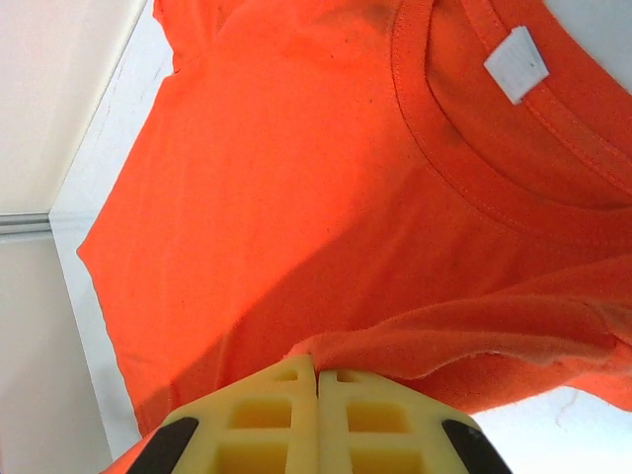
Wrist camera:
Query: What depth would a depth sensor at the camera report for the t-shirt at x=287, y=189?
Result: 290 mm
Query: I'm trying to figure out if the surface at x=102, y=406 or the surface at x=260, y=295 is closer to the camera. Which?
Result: The surface at x=260, y=295
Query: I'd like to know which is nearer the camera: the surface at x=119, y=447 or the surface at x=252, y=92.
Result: The surface at x=252, y=92
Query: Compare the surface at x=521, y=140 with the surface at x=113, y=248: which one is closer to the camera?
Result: The surface at x=521, y=140
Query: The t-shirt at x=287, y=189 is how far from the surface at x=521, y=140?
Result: 160 mm
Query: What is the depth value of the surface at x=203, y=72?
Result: 340 mm
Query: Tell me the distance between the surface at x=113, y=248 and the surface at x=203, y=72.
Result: 295 mm
